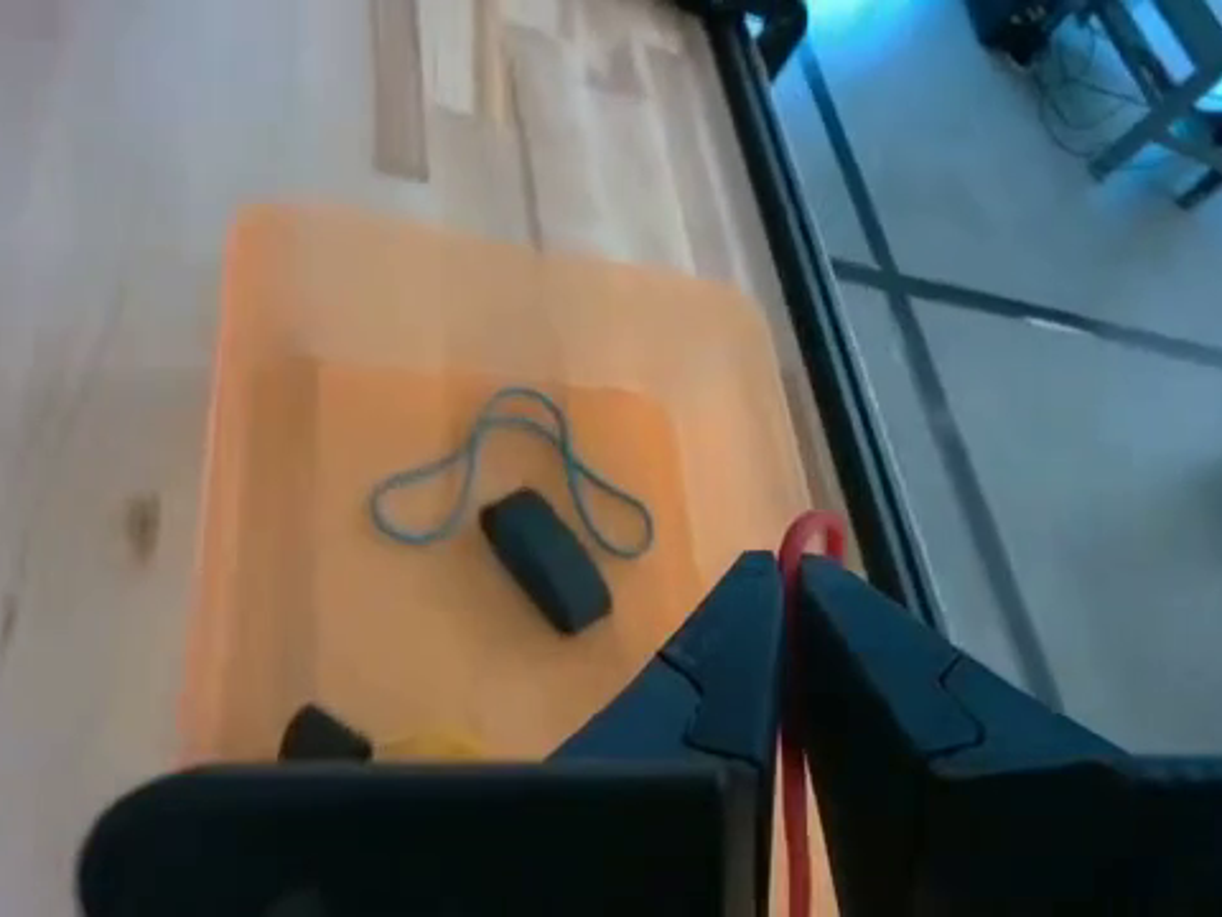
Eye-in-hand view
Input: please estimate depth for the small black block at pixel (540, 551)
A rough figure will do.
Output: 28 cm
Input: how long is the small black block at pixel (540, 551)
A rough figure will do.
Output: 5 cm
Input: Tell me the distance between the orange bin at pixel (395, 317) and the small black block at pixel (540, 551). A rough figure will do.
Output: 10 cm
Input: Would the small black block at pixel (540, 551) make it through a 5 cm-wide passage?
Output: yes
